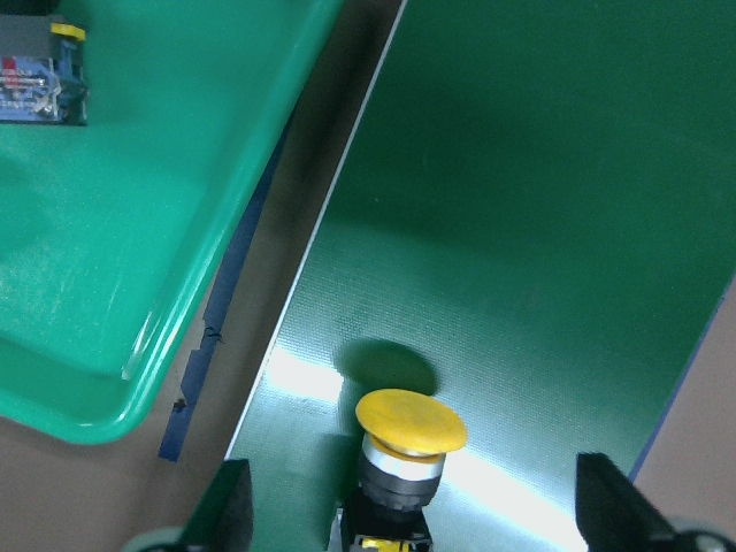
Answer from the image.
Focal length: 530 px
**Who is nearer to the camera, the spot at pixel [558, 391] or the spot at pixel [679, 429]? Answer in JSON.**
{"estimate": "spot at pixel [558, 391]"}

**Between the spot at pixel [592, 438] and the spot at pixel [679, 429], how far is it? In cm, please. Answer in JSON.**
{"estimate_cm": 12.2}

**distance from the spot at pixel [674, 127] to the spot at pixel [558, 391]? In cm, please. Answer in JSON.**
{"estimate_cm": 10.6}

